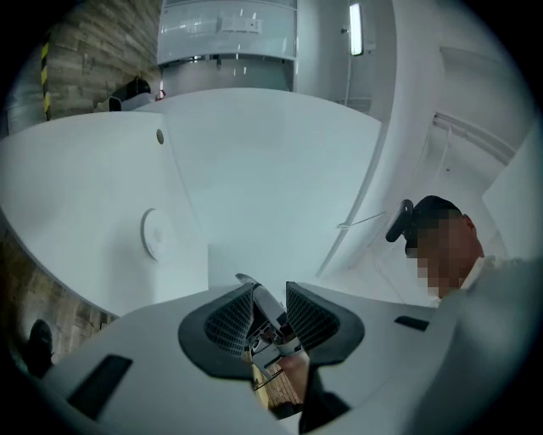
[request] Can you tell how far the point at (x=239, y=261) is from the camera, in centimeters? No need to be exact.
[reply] 122 cm.
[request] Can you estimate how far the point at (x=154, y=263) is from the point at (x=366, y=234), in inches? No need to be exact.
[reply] 95 in.
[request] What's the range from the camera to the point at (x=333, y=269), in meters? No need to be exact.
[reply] 2.31 m.
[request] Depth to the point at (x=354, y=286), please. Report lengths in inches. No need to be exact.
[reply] 90 in.
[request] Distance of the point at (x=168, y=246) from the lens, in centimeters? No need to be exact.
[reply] 39 cm.
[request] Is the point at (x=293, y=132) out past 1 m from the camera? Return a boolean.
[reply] False
